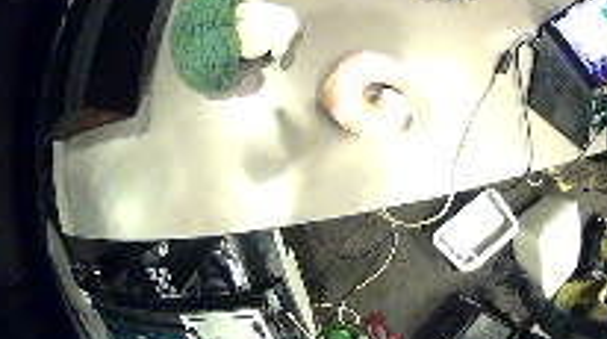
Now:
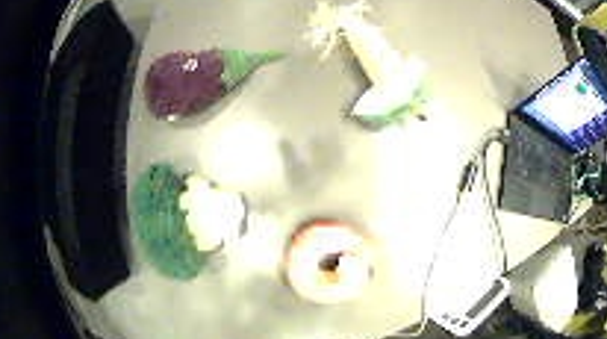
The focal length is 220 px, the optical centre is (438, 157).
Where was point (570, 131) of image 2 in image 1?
[592, 60]
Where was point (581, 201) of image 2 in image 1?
[599, 135]
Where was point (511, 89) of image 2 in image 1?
[542, 12]
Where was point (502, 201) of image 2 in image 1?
[530, 99]
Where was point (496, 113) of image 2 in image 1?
[529, 23]
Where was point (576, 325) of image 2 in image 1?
[568, 292]
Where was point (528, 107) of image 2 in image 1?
[558, 22]
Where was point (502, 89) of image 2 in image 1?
[535, 8]
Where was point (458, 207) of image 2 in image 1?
[493, 86]
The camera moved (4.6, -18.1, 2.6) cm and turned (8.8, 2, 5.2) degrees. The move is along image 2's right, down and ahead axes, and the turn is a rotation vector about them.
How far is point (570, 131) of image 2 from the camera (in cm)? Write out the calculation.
Match in image 1: (592, 60)
Lens distortion: too large to triangulate
Depth by eye ≈ 61.0 cm
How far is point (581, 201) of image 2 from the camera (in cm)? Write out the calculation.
Match in image 1: (599, 135)
Lens distortion: too large to triangulate
Depth by eye ≈ 76.2 cm
